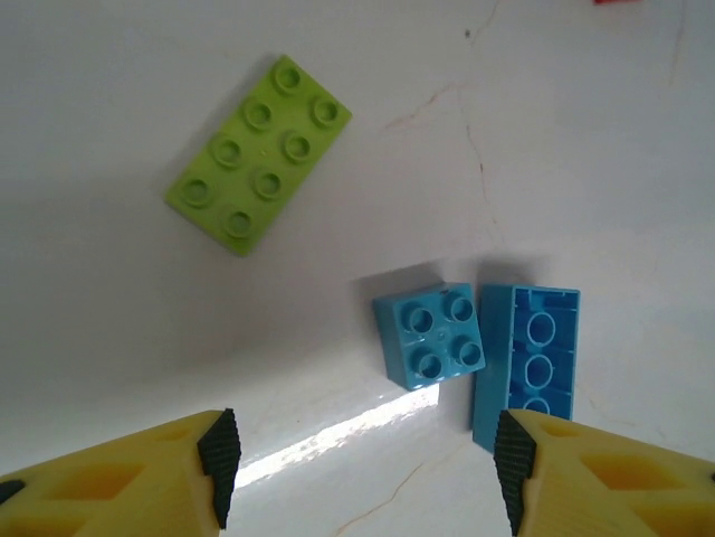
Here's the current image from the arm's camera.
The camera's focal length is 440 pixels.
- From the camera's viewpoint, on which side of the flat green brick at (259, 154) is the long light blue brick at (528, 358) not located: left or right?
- Left.
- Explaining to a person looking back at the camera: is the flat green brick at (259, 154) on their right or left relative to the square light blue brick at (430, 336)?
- Right.
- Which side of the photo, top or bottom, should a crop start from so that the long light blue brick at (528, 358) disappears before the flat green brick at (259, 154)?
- Bottom.
